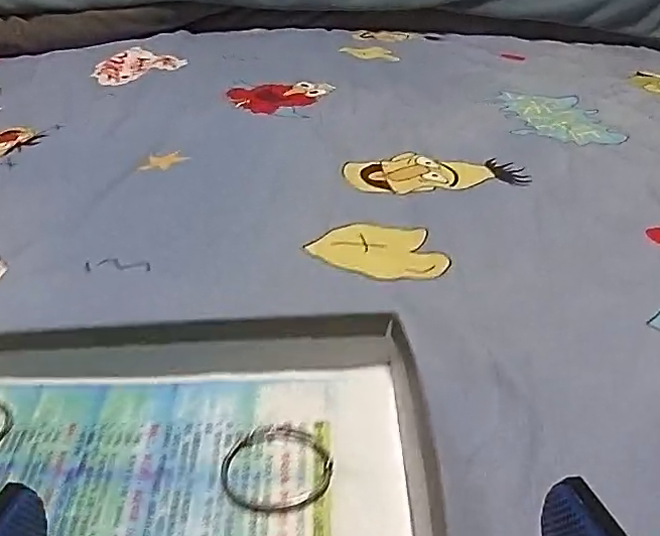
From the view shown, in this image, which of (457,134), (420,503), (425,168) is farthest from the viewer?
(457,134)

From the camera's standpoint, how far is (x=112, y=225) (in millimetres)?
479

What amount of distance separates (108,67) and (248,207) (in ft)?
1.78

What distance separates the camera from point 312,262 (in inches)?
16.46

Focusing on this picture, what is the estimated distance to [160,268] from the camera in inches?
16.54

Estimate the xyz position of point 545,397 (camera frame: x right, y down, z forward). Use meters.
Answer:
(0.111, 0.064, 0.299)

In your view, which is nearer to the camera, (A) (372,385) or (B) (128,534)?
(B) (128,534)

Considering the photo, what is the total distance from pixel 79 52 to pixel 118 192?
1.985ft

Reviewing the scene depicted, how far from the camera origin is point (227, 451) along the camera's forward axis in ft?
0.91

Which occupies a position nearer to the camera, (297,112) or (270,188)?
(270,188)

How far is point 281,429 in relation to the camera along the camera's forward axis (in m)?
0.29

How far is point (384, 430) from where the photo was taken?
0.28 m

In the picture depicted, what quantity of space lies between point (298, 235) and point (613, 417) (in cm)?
25.4

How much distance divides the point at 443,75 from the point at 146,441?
2.187 ft

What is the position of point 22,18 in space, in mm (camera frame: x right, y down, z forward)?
(-591, -504, 1044)

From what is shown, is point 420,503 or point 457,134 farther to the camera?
point 457,134

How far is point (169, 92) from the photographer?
0.78 m

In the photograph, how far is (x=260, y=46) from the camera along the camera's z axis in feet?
3.18

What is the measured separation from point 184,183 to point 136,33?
0.67 metres

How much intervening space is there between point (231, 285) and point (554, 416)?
0.710ft

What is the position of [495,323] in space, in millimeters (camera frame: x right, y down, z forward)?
(97, 32, 353)

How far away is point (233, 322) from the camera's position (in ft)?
1.02

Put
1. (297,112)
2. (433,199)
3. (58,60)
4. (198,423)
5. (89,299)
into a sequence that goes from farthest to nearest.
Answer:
(58,60) → (297,112) → (433,199) → (89,299) → (198,423)
